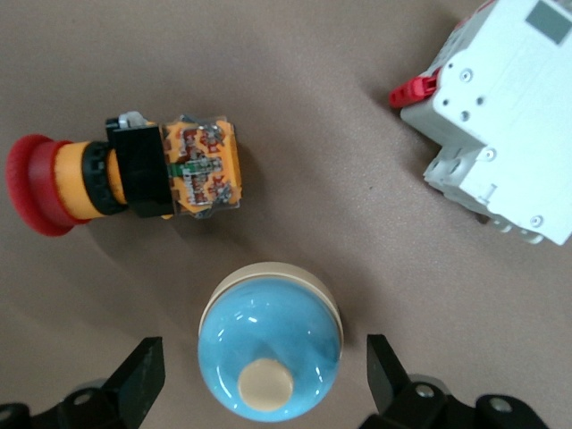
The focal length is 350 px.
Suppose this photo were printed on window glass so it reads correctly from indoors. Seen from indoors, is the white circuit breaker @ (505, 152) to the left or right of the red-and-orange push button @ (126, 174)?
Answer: Right.
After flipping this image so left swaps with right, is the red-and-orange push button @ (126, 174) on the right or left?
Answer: Right.
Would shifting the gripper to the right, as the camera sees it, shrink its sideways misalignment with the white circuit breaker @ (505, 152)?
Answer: Yes.
